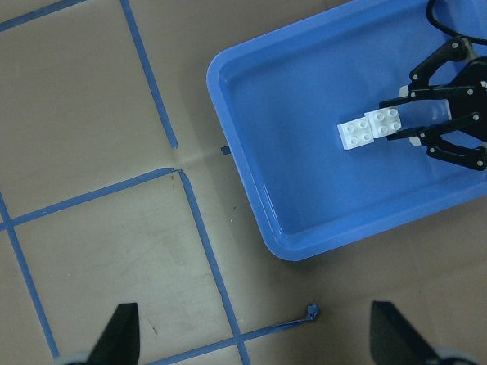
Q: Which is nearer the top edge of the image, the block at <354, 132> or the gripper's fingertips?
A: the block at <354, 132>
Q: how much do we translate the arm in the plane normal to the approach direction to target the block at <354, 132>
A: 13.8 centimetres right, 6.9 centimetres up
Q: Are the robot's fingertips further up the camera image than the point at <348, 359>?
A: yes
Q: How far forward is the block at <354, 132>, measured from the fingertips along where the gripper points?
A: approx. 30.7 centimetres
